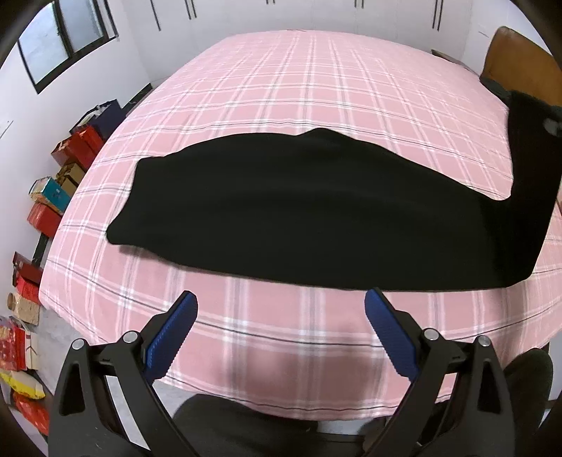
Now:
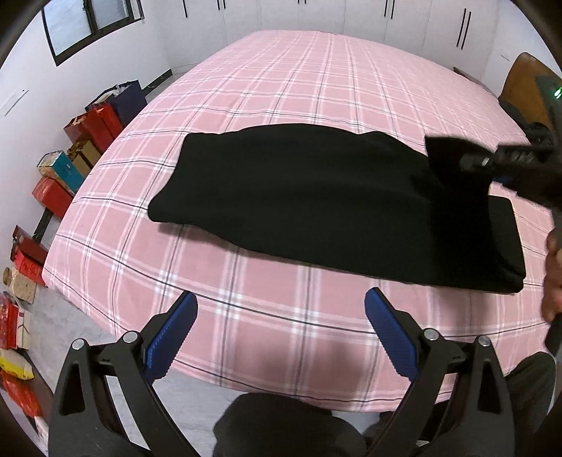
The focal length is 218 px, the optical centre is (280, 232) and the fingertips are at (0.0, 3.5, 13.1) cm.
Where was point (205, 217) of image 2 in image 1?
[152, 237]
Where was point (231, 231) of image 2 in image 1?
[174, 248]
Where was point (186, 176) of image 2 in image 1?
[140, 199]
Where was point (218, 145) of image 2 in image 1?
[165, 165]
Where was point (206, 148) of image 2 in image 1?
[154, 171]
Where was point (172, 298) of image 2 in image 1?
[131, 310]
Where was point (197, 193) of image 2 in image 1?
[145, 215]
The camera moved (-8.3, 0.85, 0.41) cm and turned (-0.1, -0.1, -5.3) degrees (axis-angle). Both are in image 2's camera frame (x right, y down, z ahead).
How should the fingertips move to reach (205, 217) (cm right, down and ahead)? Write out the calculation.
Same point in image 1: (152, 237)
Lens distortion: too large to triangulate
Depth by eye: about 25.4 cm
Right of the camera: about -9.2 cm
Down from the camera: about -1.8 cm
Offset = (right, down, depth) - fingertips = (-9.2, -1.8, 25.4) - (0.0, 3.5, 13.1) = (-9.2, -5.3, 12.3) cm
Would the fingertips close on that exact spot? no
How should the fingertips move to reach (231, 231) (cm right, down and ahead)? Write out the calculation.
Same point in image 1: (174, 248)
Lens distortion: too large to triangulate
Depth by eye: about 24.9 cm
Right of the camera: about -5.8 cm
Down from the camera: about -0.2 cm
Offset = (right, down, depth) - fingertips = (-5.8, -0.2, 24.9) - (0.0, 3.5, 13.1) = (-5.8, -3.7, 11.8) cm
Would the fingertips close on that exact spot? no
